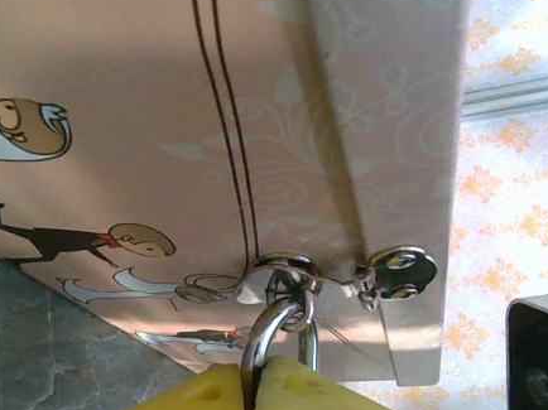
does the tin at <106, 64> fall within 0.05 metres of gripper tips
nope

